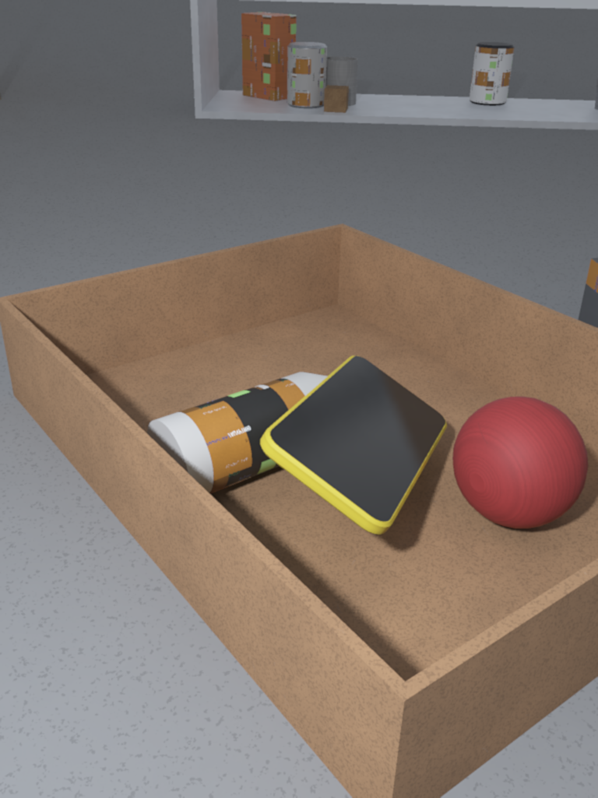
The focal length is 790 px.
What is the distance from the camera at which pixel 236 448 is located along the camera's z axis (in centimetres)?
44.5

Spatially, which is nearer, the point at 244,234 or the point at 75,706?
the point at 75,706

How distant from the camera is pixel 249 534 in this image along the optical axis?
0.324m

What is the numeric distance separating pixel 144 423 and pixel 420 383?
205mm

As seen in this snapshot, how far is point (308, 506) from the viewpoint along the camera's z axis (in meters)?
0.457

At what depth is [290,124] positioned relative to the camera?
1439 millimetres

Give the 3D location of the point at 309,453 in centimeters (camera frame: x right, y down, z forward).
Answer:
(0.5, 2.6, 38.6)

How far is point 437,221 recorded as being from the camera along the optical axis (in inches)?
37.27

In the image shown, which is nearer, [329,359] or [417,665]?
[417,665]

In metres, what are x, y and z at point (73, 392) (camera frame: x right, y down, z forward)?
(-0.128, -0.004, 0.449)

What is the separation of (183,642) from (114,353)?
0.284 metres

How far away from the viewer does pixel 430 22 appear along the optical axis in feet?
11.176

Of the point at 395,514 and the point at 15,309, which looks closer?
the point at 395,514

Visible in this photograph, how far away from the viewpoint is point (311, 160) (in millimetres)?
1204

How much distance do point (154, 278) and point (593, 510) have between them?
1.134 ft

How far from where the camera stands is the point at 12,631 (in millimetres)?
375

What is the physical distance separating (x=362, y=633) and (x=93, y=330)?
317 mm

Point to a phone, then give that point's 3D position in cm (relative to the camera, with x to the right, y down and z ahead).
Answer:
(357,442), at (3.1, 2.3, 42.0)
